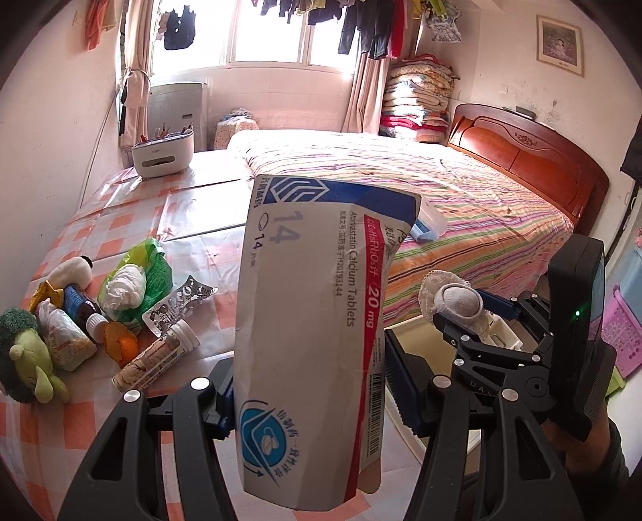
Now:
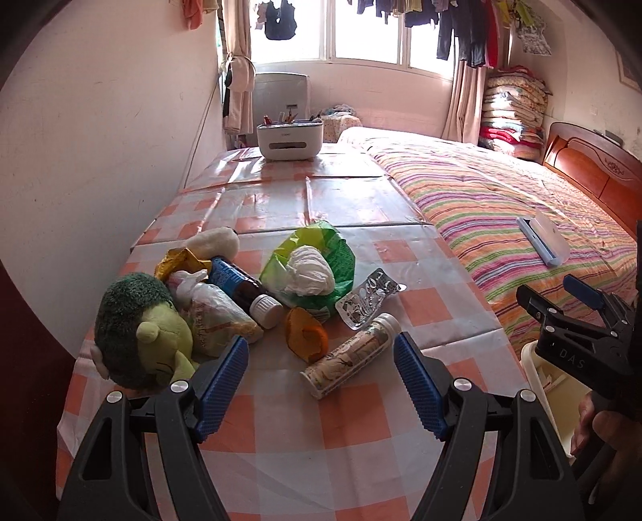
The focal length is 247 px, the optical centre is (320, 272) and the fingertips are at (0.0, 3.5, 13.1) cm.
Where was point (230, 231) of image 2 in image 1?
[80, 260]
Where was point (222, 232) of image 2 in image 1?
[74, 262]
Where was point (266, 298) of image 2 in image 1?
[95, 316]
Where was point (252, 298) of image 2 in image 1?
[87, 317]
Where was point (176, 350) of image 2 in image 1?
[35, 365]
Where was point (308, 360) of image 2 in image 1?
[120, 368]
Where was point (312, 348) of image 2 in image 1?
[119, 356]
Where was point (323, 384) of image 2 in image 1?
[123, 387]
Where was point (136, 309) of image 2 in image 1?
[10, 335]
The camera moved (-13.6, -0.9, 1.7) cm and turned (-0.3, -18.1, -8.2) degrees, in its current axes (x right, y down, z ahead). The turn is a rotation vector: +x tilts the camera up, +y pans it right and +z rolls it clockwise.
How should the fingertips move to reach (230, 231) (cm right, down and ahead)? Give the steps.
In image 1: (80, 260)
Lens distortion: too large to triangulate
Estimated depth ≈ 30.5 cm
Right of the camera ≈ -11.9 cm
Down from the camera ≈ -5.4 cm
From the fingertips = (right, down, depth) − fingertips = (-11.9, -5.4, 30.5) − (0.0, 3.5, 13.1) = (-11.9, -8.9, 17.4) cm
Between the fingers? no
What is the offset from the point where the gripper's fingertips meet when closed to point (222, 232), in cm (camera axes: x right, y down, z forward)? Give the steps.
In image 1: (74, 262)
Lens distortion: too large to triangulate
Estimated depth ≈ 29.6 cm
Right of the camera ≈ -12.6 cm
Down from the camera ≈ -5.1 cm
From the fingertips = (right, down, depth) − fingertips = (-12.6, -5.1, 29.6) − (0.0, 3.5, 13.1) = (-12.6, -8.6, 16.5) cm
Between the fingers? no
